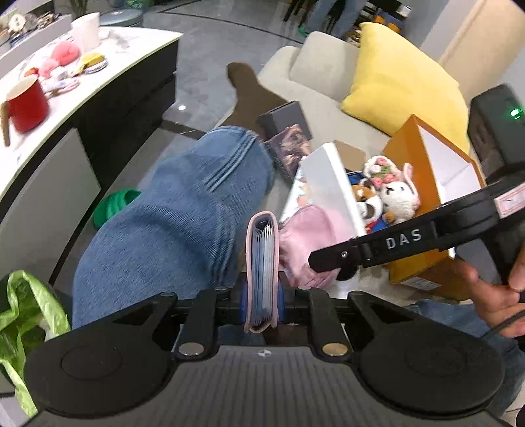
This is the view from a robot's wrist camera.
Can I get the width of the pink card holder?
0.7 inches
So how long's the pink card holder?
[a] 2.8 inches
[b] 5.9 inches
[a] 2.8 inches
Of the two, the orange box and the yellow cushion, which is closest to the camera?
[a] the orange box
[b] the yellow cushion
[a] the orange box
